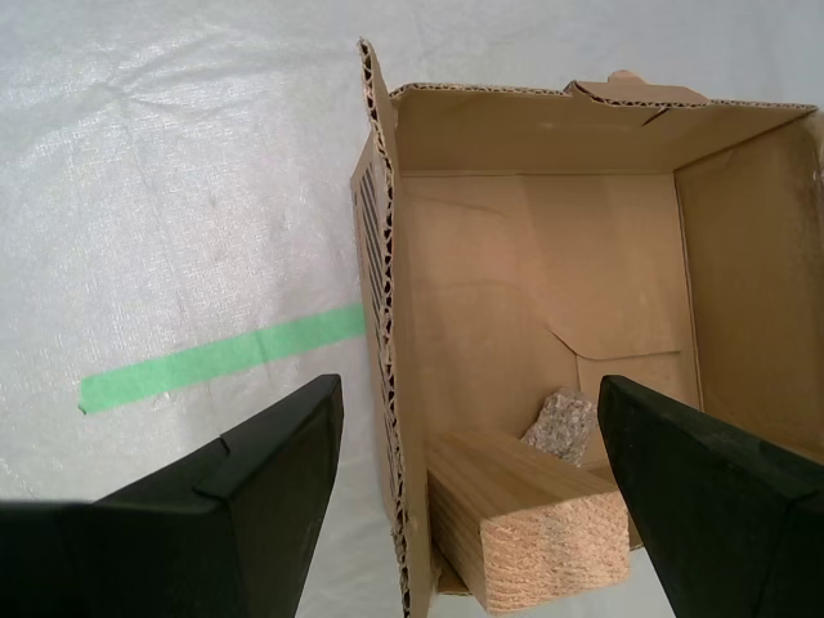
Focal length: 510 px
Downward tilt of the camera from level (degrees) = 76
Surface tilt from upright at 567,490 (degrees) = 3
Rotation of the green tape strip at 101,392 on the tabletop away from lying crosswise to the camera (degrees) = 16
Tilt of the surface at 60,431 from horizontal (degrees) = 0
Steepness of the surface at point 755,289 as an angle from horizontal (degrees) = 86
